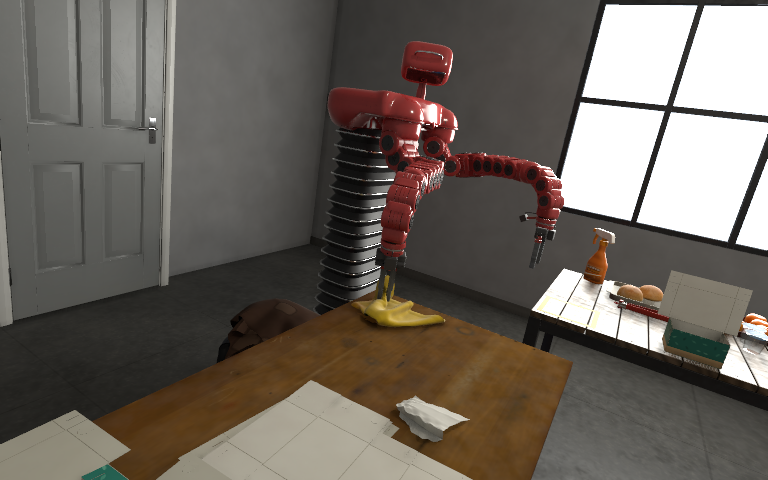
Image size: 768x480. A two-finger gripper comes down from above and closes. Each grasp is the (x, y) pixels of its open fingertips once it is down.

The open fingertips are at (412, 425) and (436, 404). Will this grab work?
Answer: Yes

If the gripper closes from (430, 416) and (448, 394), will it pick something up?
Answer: No

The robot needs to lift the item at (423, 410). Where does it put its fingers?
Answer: [[416, 428], [436, 404]]

